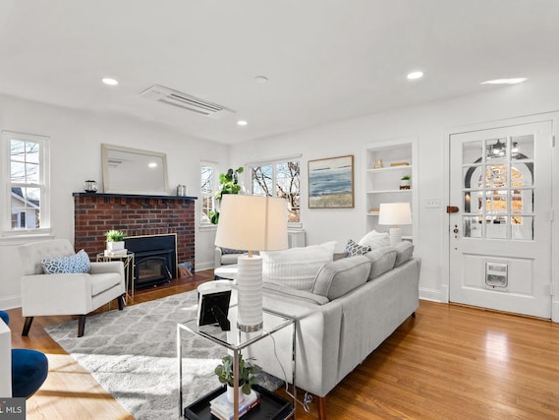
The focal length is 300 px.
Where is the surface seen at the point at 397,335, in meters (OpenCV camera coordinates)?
(1.08, 1.15, 2.78)

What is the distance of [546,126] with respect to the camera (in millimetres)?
3225

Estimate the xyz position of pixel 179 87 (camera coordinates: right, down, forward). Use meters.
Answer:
(-1.11, -1.35, 3.29)

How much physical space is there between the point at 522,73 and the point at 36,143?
5595 millimetres

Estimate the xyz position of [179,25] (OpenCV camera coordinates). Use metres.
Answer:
(-0.75, -1.37, 2.22)

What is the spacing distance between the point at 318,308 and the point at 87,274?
2.27 metres

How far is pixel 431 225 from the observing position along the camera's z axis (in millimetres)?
3872

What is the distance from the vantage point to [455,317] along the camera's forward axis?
10.7ft

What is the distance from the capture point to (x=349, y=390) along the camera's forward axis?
1.94 metres

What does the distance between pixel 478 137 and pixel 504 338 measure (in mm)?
2198

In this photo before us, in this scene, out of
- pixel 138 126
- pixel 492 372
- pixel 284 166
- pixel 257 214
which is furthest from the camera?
pixel 284 166

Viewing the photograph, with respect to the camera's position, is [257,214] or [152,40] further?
[152,40]

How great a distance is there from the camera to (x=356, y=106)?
402cm

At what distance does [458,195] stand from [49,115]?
524 centimetres

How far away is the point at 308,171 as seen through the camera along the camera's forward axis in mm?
5065

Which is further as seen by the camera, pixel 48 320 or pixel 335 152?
pixel 335 152

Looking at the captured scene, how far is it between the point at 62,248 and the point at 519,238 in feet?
16.3

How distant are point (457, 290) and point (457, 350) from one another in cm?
143

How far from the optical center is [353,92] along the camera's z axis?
3.56 m

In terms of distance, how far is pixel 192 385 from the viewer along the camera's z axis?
1.96m

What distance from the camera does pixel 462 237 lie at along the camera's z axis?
12.1ft

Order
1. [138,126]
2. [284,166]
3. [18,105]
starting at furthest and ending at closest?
[284,166], [138,126], [18,105]

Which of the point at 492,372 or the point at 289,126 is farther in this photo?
the point at 289,126
